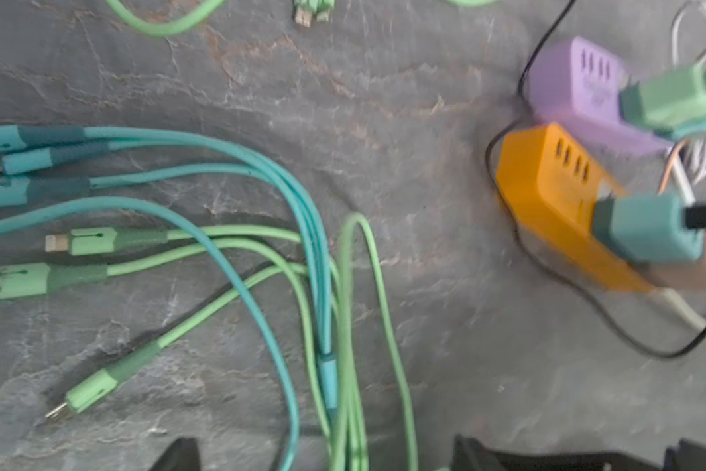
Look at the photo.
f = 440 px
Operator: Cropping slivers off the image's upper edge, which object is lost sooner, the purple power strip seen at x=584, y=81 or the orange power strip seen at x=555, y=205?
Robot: The purple power strip.
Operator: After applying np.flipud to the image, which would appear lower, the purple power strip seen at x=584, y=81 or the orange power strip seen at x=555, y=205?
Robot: The purple power strip.
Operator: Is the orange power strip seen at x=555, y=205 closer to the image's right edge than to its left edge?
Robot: Yes.
